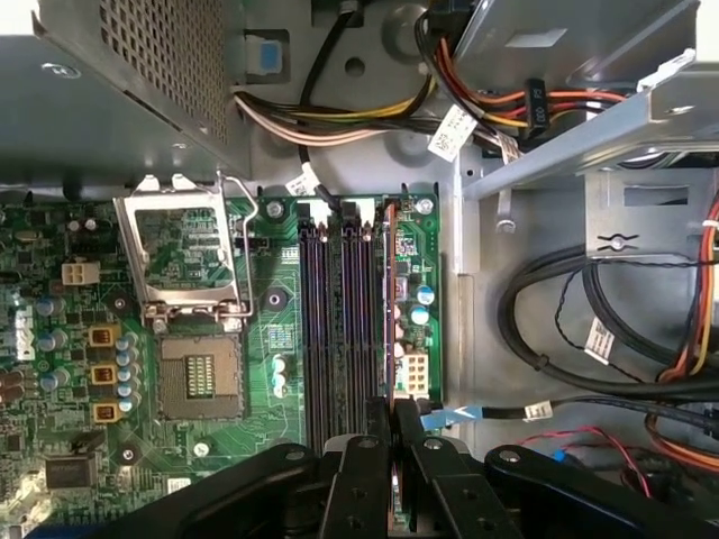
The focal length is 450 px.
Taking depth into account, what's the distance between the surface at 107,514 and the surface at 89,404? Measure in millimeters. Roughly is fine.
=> I get 57 mm.
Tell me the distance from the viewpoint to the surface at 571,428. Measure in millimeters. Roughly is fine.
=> 233 mm or so.
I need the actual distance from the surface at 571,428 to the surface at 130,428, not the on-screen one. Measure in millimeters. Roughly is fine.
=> Around 225 mm.
